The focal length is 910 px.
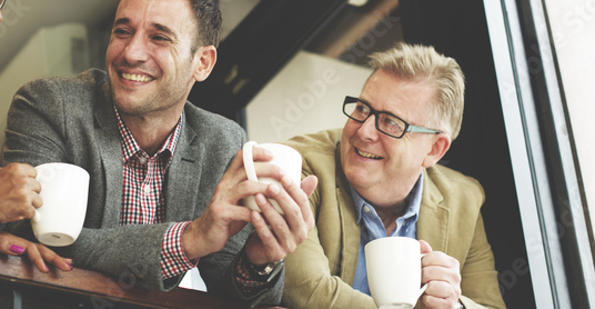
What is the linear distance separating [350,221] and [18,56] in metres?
2.42

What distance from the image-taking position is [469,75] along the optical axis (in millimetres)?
2397

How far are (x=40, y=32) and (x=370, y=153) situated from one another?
2.19 meters

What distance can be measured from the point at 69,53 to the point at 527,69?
219 centimetres

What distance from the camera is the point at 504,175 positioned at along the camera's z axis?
225 cm

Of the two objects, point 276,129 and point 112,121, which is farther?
point 276,129

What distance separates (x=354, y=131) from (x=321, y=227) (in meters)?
0.28

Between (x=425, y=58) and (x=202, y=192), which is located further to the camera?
(x=425, y=58)

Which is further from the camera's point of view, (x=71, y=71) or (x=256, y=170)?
(x=71, y=71)

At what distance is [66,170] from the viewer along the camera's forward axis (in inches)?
56.3

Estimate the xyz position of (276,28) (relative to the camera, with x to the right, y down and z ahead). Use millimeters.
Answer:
(-77, -466, 3353)

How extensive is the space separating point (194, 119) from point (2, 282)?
2.34ft

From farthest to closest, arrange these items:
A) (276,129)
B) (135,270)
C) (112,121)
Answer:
1. (276,129)
2. (112,121)
3. (135,270)

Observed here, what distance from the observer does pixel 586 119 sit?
2.26m

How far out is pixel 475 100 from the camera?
2.37 metres

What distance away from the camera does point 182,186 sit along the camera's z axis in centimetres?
188

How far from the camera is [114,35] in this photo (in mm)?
2031

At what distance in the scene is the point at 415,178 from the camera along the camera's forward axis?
2221 mm

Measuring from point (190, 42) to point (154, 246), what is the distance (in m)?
0.71

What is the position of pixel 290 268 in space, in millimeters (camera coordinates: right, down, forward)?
(-15, 234, 1858)

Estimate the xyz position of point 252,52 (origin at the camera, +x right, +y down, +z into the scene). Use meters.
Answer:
(-0.17, -0.39, 3.44)

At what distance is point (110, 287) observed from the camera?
1.46m

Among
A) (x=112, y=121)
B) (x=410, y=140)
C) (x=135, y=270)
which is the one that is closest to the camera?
(x=135, y=270)
